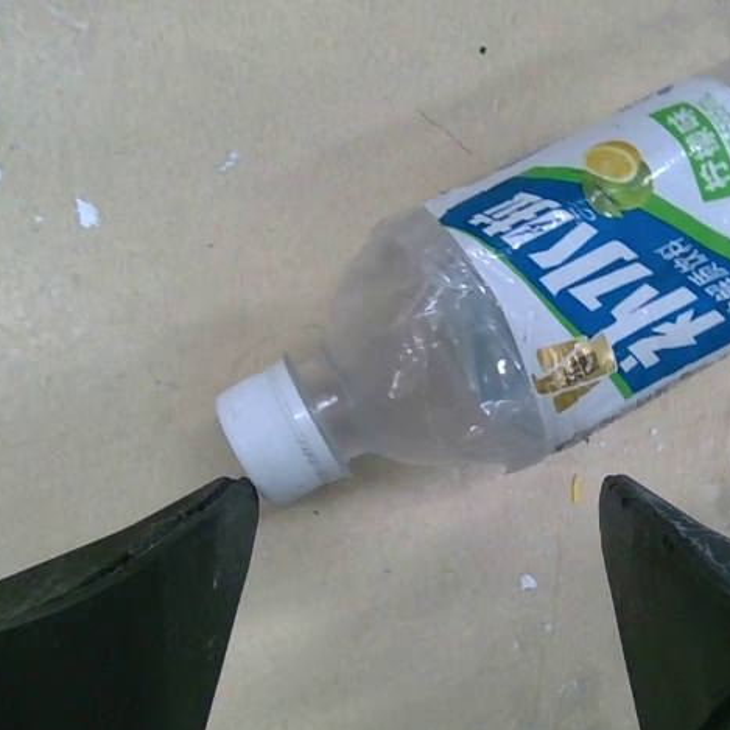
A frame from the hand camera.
The z-distance from the camera to the bottle at <539, 296> is five inches.
The longest measurement of the white cap at <287, 458> is around one inch.
